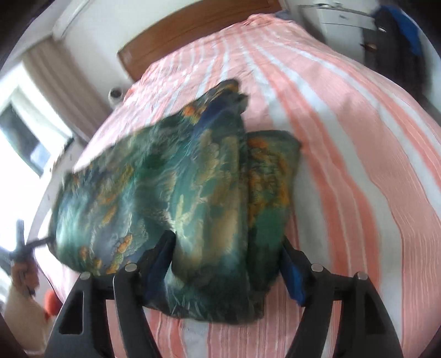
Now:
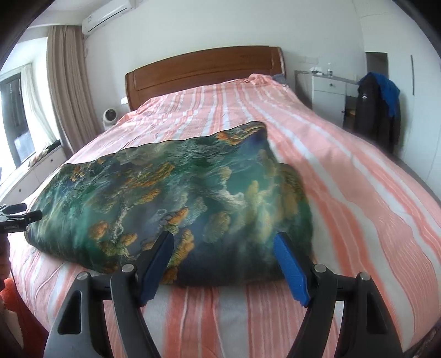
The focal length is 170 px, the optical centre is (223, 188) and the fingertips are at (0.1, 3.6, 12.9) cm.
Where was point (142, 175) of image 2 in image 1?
[108, 186]
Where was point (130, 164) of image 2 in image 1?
[105, 168]
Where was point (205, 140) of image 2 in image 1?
[172, 120]
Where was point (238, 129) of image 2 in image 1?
[207, 95]
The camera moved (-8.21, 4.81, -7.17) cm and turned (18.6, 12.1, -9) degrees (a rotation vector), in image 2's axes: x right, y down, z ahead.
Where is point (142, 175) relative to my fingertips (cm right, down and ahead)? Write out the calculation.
Same point in image 1: (108, 186)
Lens distortion: too large to triangulate
Estimated depth ≈ 22.0 cm
Right of the camera ≈ -11.4 cm
Down from the camera ≈ -1.8 cm
From the fingertips = (right, down, depth) − fingertips = (-11.4, -1.8, 22.0) − (0.1, 3.6, 12.9) = (-11.5, -5.4, 9.1) cm
Is that point where the fingertips would close? no
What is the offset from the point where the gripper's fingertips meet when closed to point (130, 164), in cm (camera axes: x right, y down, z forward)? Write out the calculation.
Same point in image 1: (105, 168)
Lens distortion: too large to triangulate
Estimated depth ≈ 25.6 cm
Right of the camera ≈ -15.8 cm
Down from the camera ≈ -4.1 cm
From the fingertips = (right, down, depth) − fingertips = (-15.8, -4.1, 25.6) − (0.1, 3.6, 12.9) = (-15.9, -7.7, 12.7) cm
Is that point where the fingertips would close? no
